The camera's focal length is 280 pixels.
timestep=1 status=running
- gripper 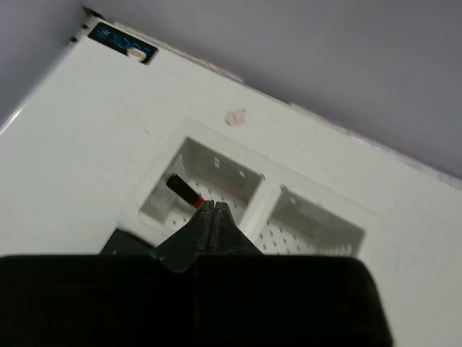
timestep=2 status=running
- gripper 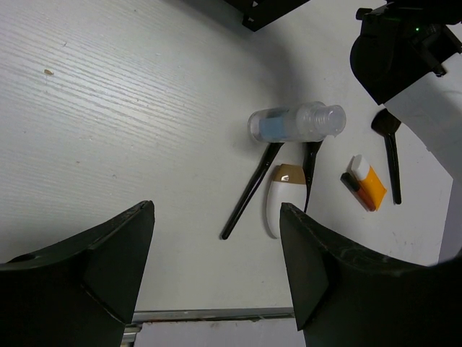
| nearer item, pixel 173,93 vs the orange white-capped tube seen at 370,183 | pixel 173,93 |
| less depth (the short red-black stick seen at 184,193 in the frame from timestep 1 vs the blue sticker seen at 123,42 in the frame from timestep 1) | short red-black stick |
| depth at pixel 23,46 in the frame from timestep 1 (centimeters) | 40.5 |
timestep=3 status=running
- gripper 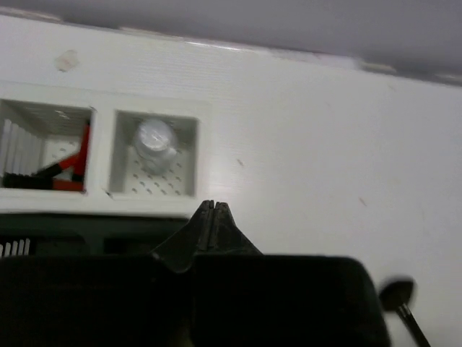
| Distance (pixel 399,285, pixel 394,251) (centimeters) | 5.0 |
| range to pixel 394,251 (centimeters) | 44.4 |
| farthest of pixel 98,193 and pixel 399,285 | pixel 399,285 |
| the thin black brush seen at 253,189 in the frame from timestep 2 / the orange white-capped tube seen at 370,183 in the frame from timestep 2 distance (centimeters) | 23.8 |
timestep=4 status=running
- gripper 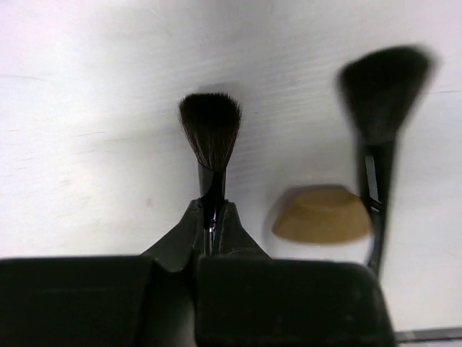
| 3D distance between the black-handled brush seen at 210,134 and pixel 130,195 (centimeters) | 6.7 |
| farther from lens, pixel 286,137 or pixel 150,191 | pixel 150,191 |
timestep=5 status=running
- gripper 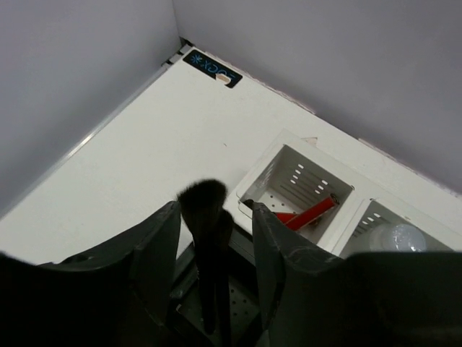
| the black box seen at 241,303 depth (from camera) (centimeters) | 31.7 |
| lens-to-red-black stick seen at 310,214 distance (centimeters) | 28.7 |
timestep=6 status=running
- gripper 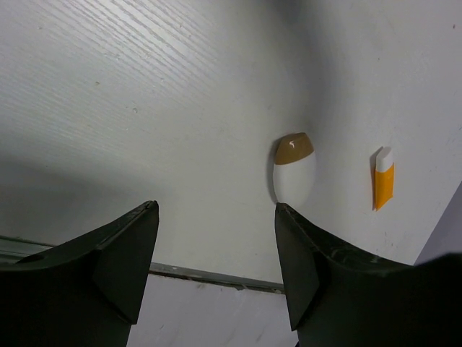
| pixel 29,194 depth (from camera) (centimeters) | 21.6 |
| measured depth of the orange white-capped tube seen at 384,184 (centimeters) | 45.7 |
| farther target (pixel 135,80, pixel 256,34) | pixel 256,34 |
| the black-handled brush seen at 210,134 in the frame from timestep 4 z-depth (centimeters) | 13.9 |
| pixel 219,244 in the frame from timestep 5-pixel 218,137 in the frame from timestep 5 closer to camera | pixel 219,244 in the frame from timestep 5 |
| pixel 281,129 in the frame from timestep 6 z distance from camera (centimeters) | 32.6 |
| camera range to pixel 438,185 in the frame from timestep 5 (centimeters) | 40.5 |
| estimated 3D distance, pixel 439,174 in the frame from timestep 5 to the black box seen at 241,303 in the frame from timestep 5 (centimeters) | 33.5 |
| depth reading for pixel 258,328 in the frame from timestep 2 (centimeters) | 38.3 |
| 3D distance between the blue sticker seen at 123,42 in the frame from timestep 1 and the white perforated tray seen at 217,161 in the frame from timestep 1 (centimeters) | 29.5 |
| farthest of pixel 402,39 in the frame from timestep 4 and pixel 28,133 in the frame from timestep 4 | pixel 28,133 in the frame from timestep 4 |
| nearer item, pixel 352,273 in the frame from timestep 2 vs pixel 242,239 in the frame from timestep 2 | pixel 352,273 in the frame from timestep 2 |
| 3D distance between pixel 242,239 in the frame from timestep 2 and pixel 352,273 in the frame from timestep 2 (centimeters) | 30.6 |
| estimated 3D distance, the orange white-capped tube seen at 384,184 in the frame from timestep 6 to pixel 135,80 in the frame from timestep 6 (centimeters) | 41.2 |
